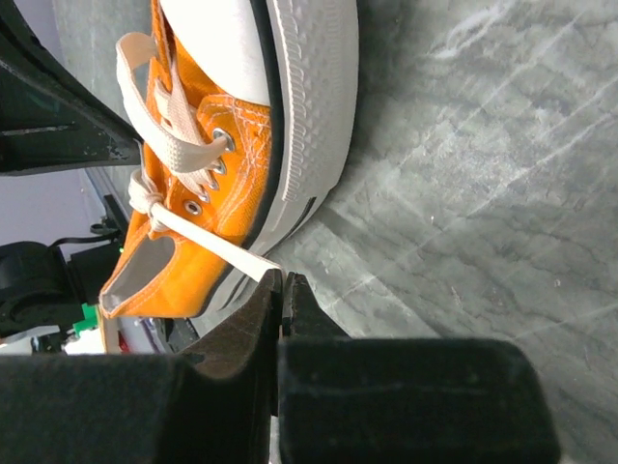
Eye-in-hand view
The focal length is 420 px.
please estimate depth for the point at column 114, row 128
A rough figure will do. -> Approximately 9 inches
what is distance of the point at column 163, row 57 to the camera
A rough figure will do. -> Approximately 6 inches
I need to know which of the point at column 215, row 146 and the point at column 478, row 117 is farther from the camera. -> The point at column 215, row 146
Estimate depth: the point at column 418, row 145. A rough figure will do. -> Approximately 5 inches
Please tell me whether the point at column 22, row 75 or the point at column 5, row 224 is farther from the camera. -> The point at column 5, row 224
